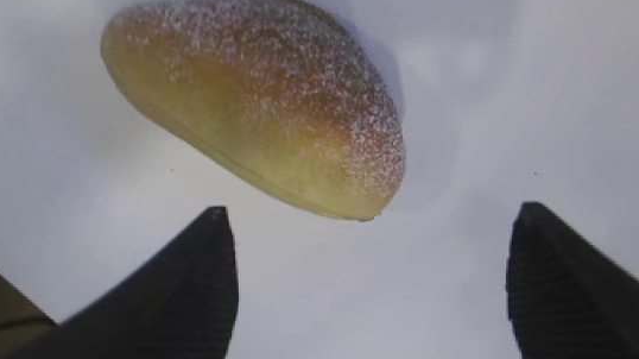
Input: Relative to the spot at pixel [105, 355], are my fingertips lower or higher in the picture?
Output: In the picture, the fingertips appear higher than the spot at pixel [105, 355].
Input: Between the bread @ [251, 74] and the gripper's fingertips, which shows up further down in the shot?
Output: In the shot, the gripper's fingertips appear further down.
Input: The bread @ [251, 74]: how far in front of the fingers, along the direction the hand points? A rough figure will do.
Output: Still 7 cm.
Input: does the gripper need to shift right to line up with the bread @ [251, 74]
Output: no
